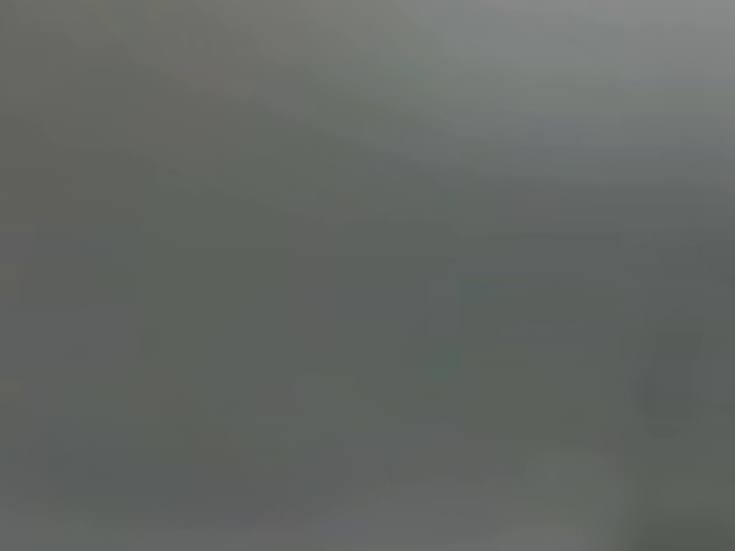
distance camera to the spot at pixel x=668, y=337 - 16 centimetres
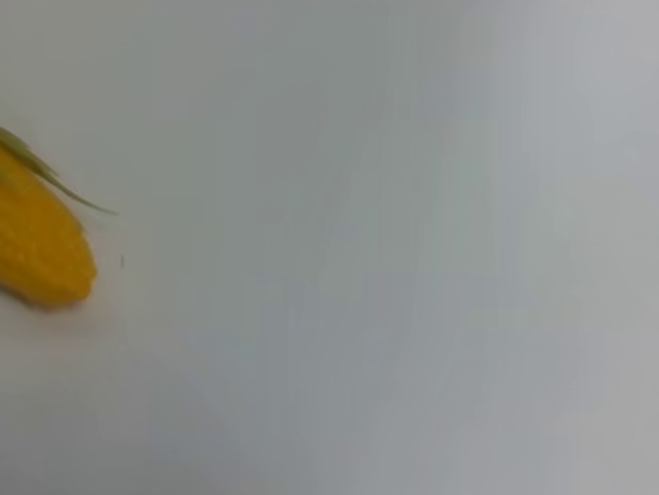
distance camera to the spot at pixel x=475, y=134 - 44 centimetres
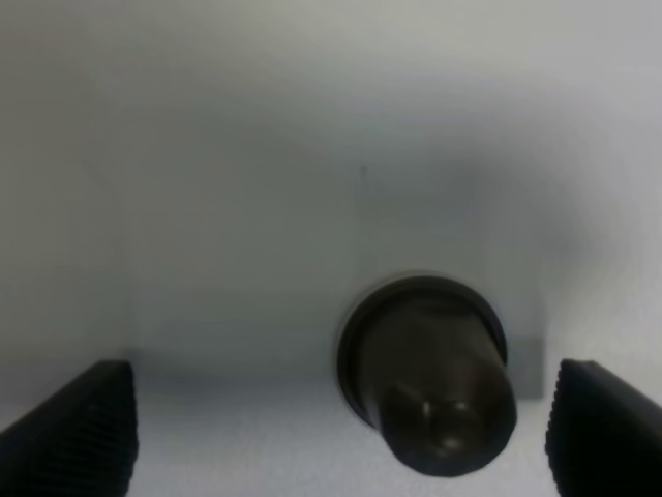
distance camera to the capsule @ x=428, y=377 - 10 centimetres
